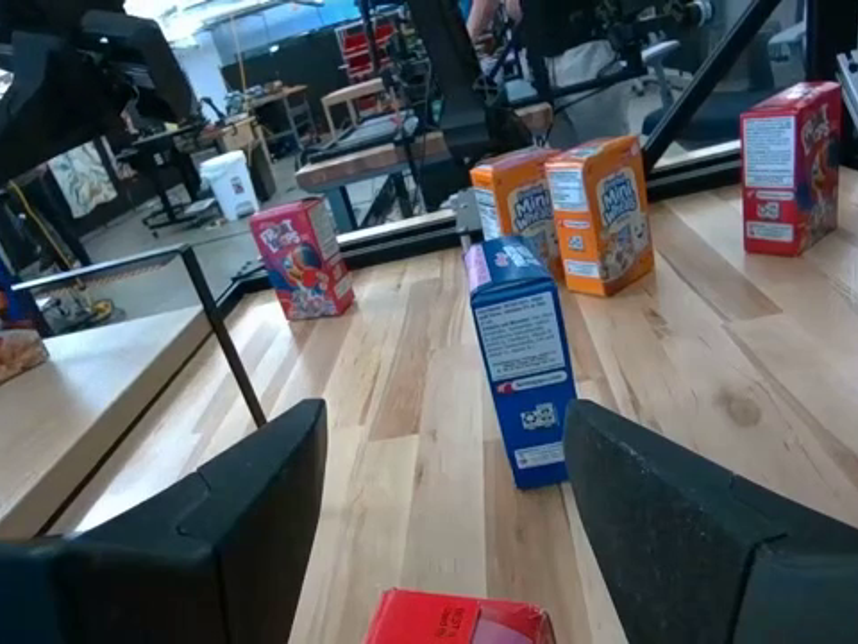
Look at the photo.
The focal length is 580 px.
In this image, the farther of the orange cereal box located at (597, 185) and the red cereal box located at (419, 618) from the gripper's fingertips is the orange cereal box.
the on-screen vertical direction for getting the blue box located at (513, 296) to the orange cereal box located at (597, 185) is up
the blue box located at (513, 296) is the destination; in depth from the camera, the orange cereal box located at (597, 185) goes closer
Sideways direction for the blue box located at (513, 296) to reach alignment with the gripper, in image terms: left.
